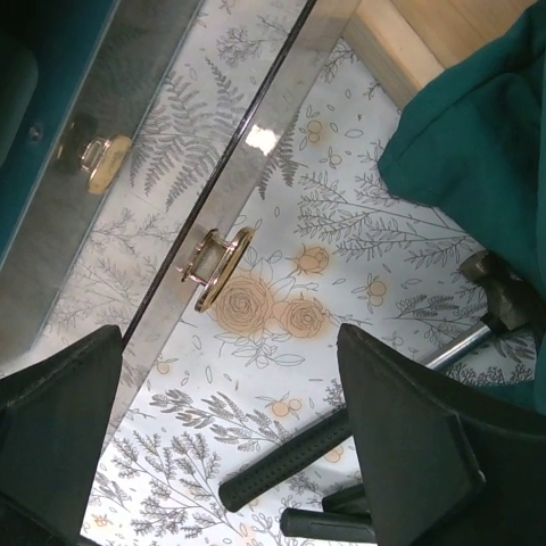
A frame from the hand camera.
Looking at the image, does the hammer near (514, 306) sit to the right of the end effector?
yes
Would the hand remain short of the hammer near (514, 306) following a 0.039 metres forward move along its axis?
yes
